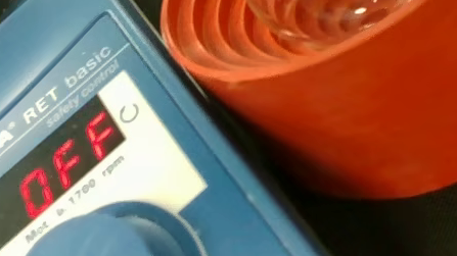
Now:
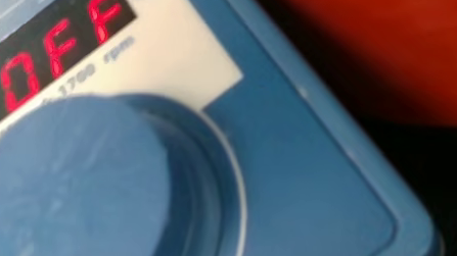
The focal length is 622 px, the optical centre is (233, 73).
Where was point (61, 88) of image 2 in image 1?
[70, 198]
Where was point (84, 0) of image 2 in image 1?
[83, 124]
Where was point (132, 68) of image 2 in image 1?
[124, 181]
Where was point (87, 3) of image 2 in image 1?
[86, 127]
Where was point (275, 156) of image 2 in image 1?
[233, 248]
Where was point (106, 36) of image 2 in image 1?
[103, 154]
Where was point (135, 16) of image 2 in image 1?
[124, 138]
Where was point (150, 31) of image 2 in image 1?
[136, 150]
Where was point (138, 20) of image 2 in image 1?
[126, 141]
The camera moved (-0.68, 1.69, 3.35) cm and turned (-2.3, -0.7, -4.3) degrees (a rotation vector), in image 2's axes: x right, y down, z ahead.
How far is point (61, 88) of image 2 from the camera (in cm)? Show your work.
Match in image 1: (70, 198)
Lens distortion: small
Corrected for the turn = (70, 198) rotated by (2.3, 0.7, 4.3) degrees = (71, 160)
Shift in y = 160 - 88 = 72 px
Pixels from centre = 160 - 73 = 87 px
Depth = (focal length * move down - pixels from centre * move ahead) / shift = (622 * 1.69 - 87 * 3.35) / 72 = (1051.18 - 291.45) / 72 = 759.73 / 72 = 10.6 cm
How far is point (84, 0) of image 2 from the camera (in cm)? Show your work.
Match in image 1: (83, 124)
Lens distortion: small
Corrected for the turn = (83, 124) rotated by (2.3, 0.7, 4.3) degrees = (89, 88)
Shift in y = 88 - 0 = 88 px
Pixels from centre = 88 - 73 = 15 px
Depth = (focal length * move down - pixels from centre * move ahead) / shift = (622 * 1.69 - 15 * 3.35) / 88 = (1051.18 - 50.25) / 88 = 1000.93 / 88 = 11.4 cm
